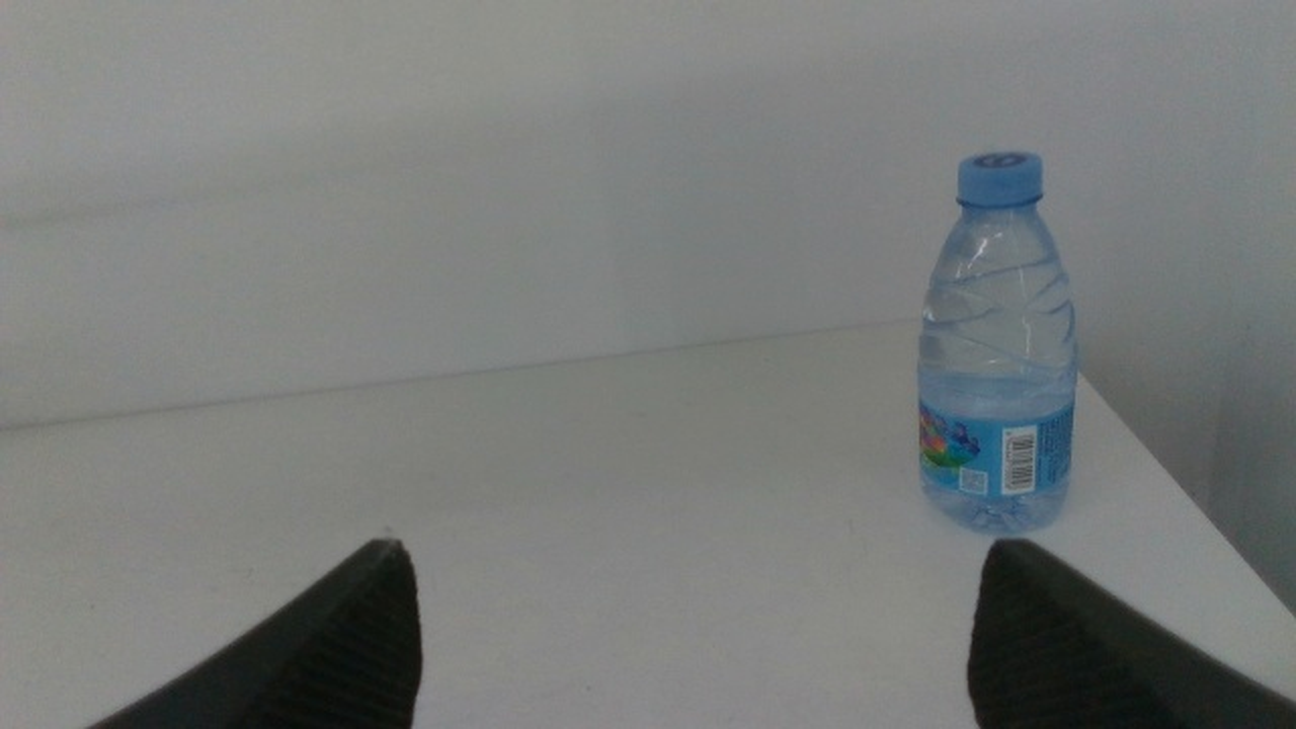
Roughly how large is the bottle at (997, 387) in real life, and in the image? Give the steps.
Physical size ≈ 16.4 cm
Edges: (997, 152), (997, 531)
Size in pixels = 531 - 152 = 379 px
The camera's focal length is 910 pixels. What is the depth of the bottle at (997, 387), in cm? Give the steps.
Distance = focal length * physical size / size in pixels = 910 * 16.4 / 379 = 39.4 cm
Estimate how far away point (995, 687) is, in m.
0.11
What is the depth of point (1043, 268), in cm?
37.3
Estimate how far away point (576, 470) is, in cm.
51.8
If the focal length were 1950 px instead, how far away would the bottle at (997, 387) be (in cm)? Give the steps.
Distance = focal length * physical size / size in pixels = 1950 * 16.4 / 379 = 84.4 cm
